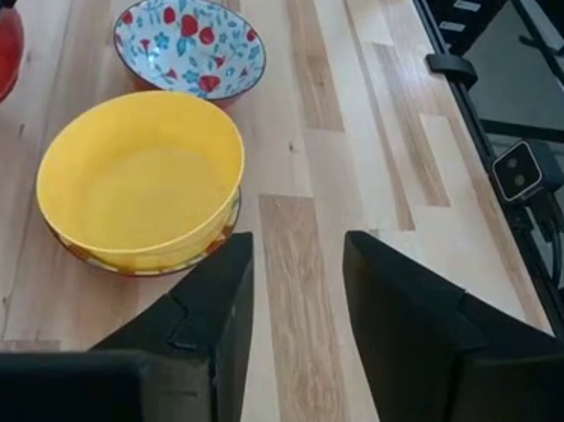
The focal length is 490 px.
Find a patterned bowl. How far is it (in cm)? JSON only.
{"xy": [189, 47], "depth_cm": 43.9}
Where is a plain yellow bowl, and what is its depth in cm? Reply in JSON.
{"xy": [139, 176], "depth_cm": 32.3}
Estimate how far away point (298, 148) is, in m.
0.426
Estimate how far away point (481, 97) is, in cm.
200.4
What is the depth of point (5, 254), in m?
0.309
